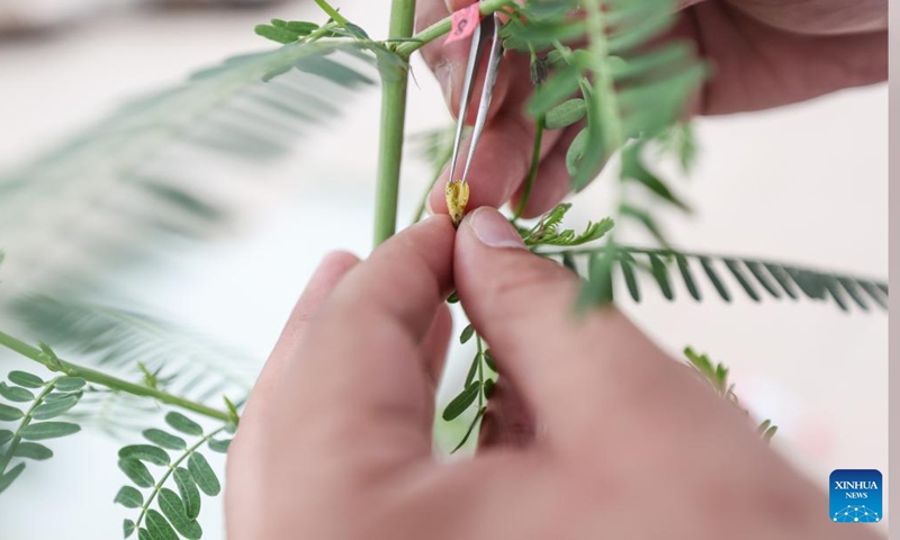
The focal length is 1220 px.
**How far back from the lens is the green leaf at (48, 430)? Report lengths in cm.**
approx. 24.6 centimetres

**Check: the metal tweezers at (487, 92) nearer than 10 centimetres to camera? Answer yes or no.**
no

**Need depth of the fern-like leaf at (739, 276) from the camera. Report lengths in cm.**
approx. 24.8 centimetres

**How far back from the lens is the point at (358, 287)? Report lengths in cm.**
approx. 20.4 centimetres

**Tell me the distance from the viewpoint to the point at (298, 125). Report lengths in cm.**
approx. 18.0 centimetres

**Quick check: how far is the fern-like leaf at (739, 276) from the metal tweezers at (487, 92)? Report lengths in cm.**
approx. 6.3 centimetres

